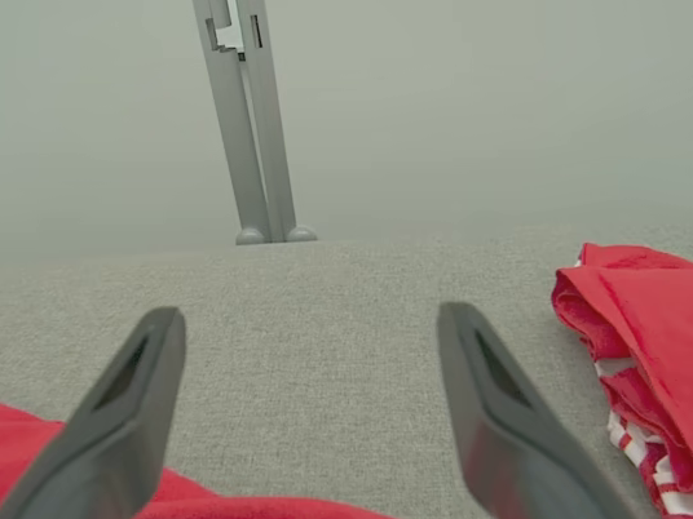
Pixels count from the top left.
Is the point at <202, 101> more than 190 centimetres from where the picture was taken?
No

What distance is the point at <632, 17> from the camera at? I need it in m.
0.686 metres

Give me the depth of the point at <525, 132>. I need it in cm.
75.1 centimetres

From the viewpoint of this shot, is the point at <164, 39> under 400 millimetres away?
No

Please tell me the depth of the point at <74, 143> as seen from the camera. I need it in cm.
79.2 centimetres

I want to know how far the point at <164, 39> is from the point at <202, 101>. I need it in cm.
8.2 centimetres

